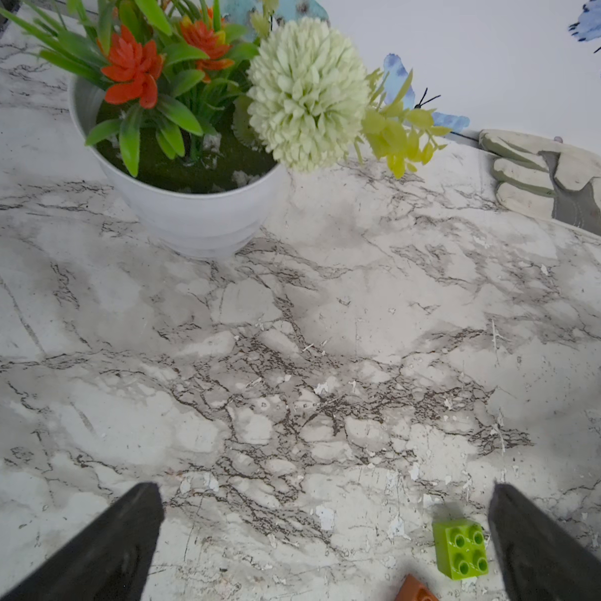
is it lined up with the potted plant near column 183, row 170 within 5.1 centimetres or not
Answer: no
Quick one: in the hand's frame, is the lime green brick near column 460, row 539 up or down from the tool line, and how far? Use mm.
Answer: Shift 175 millimetres down.
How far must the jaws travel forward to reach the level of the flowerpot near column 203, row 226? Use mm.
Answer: That'd be 149 millimetres.
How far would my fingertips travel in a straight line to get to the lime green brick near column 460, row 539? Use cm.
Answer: roughly 22 centimetres
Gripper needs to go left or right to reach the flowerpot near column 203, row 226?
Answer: left
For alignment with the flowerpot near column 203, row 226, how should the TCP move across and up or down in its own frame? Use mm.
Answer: Move the gripper 73 millimetres left and 34 millimetres up.
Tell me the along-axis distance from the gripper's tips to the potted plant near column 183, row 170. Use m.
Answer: Roughly 0.17 metres ahead of the tips.
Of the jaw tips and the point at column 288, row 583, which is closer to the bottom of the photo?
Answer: The point at column 288, row 583 is nearer the bottom of the photo than the jaw tips.
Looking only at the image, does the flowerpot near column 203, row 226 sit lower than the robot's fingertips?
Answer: No.
